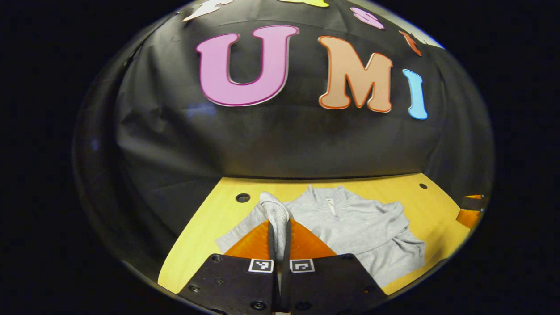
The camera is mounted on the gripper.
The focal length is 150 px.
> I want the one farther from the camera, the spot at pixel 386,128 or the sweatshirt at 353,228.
the spot at pixel 386,128
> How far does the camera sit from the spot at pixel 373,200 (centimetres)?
37.7 centimetres
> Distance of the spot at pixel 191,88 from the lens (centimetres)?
35.2 centimetres
